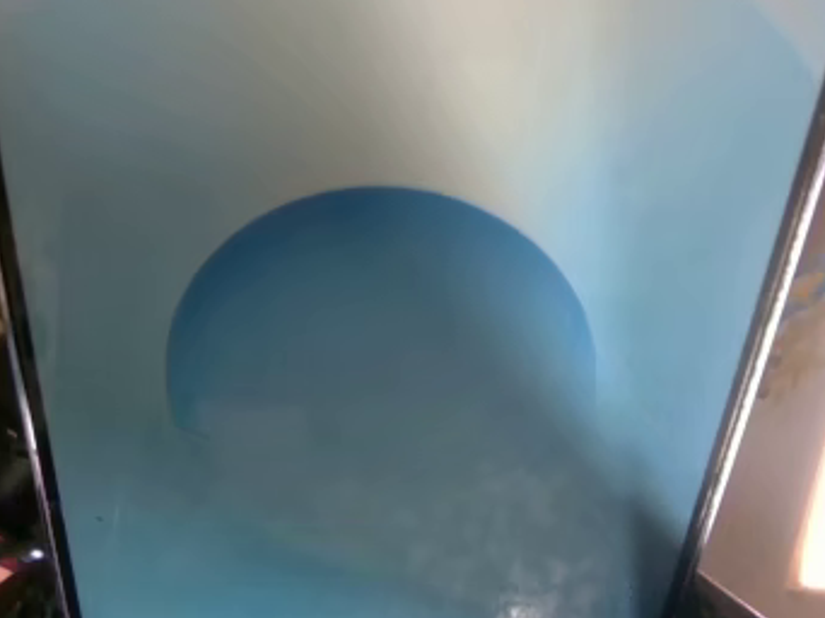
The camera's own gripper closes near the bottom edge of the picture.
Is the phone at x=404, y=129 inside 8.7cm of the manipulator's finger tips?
yes
